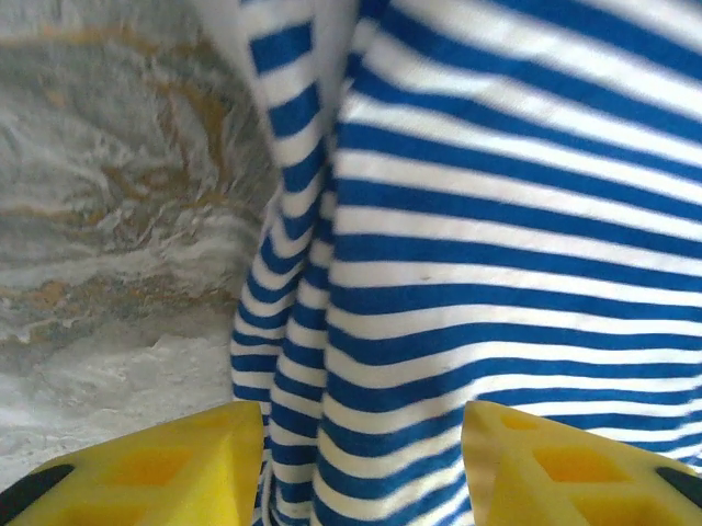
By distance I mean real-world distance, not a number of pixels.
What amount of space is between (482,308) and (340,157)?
0.150 ft

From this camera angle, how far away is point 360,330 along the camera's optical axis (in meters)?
0.086

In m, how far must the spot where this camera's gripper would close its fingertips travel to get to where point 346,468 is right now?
0.012

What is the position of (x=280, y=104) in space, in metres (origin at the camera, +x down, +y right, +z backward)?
(-0.027, -0.013, -0.073)

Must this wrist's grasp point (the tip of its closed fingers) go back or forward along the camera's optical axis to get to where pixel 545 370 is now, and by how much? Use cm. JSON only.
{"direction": "forward", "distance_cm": 1.8}

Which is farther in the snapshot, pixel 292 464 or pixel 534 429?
pixel 292 464

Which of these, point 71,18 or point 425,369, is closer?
point 71,18

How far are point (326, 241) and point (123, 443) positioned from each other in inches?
1.94

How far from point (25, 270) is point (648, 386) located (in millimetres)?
162

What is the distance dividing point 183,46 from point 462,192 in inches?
2.27

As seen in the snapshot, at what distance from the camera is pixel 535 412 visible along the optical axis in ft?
0.383

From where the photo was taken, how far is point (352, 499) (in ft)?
0.321

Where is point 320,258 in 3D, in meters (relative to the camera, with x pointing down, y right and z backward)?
(-0.001, -0.007, -0.087)

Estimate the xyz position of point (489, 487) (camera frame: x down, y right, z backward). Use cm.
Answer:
(3.9, 2.3, -7.5)

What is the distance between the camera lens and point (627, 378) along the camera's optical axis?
0.123 m

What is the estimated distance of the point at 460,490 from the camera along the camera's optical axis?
112 mm

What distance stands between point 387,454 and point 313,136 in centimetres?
6.9

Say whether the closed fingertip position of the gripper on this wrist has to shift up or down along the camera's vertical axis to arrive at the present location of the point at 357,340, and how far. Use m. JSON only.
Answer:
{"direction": "up", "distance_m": 0.020}

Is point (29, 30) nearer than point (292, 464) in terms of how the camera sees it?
Yes

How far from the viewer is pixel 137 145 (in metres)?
0.080

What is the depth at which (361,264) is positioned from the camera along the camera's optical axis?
3.24 inches

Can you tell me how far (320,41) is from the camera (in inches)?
2.88

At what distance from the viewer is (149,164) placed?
3.24 inches

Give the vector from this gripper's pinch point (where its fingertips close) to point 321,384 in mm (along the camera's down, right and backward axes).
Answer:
(-8, -9, -5)
